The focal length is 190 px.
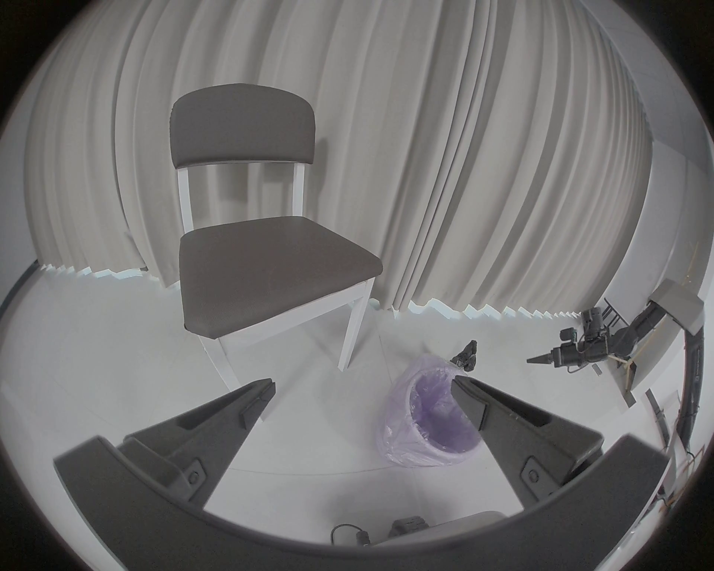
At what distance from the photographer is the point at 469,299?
100.2 cm

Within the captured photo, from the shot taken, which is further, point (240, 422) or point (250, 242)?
point (250, 242)

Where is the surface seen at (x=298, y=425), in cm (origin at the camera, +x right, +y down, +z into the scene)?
(-17.2, 40.3, 47.0)

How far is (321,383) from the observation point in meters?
0.599

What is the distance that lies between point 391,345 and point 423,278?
1.254ft

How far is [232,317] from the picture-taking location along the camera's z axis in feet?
0.704

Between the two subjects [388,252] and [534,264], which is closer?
[388,252]

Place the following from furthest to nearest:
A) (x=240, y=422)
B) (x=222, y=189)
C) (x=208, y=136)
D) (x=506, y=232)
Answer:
(x=506, y=232) → (x=222, y=189) → (x=208, y=136) → (x=240, y=422)

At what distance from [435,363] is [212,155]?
76.8 centimetres

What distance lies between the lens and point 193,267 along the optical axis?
10.39 inches

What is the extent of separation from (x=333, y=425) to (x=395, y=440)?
237mm

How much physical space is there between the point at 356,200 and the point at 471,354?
71.8 centimetres

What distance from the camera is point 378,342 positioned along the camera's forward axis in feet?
2.638

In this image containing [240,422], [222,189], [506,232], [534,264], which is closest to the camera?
[240,422]

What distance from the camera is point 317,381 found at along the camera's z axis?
0.603 m

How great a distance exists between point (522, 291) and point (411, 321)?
0.932 meters

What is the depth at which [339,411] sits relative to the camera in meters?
0.533

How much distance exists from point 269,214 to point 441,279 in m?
0.865

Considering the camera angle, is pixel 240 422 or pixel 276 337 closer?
pixel 240 422

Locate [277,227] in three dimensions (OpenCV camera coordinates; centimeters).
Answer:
(-20.7, -15.2, 46.0)

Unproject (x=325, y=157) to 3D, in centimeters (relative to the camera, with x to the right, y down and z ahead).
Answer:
(-11.2, -45.7, 59.3)

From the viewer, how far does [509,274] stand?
1020 millimetres

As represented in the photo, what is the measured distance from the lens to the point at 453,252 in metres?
0.874
